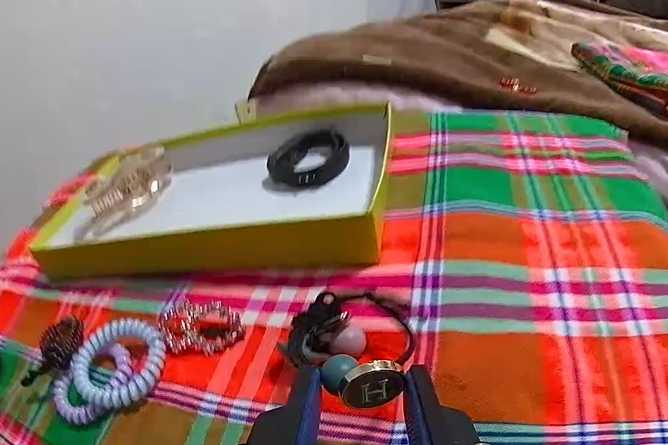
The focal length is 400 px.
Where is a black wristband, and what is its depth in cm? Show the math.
Location: (283, 161)
Opposite edges: (270, 176), (347, 145)
Size in the image = sqrt((347 - 270)^2 + (176 - 145)^2) = 83 px
Actual size ≈ 5.9 cm
Depth = focal length * actual size / size in the image = 400 * 5.9 / 83 = 28.4 cm
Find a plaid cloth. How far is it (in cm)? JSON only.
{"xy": [537, 261], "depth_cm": 19.0}
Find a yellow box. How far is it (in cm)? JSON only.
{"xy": [203, 229], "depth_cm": 20.3}
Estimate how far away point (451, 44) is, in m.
0.52
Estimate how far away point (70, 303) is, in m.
0.23
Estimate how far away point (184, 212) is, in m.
0.28
